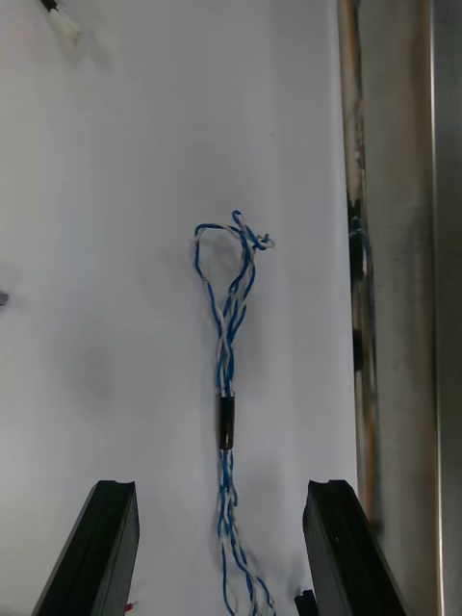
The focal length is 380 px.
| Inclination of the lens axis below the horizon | 77 degrees |
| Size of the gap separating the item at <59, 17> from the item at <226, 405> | 121mm |
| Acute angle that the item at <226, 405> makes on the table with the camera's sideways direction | 89 degrees |
